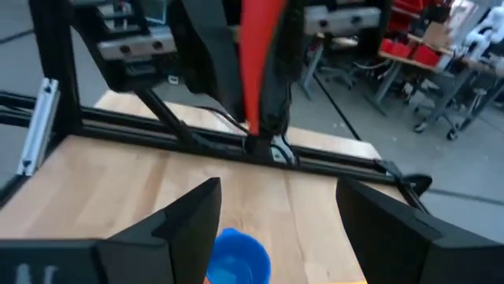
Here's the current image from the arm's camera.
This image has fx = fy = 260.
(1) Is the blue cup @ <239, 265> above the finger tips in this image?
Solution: Nope.
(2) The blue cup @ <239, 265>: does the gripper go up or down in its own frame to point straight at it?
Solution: Move the gripper down.
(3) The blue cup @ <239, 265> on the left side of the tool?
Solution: Yep
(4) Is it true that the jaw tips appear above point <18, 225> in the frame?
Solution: Yep.
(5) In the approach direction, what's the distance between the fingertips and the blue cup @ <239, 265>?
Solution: Something like 16.3 centimetres.
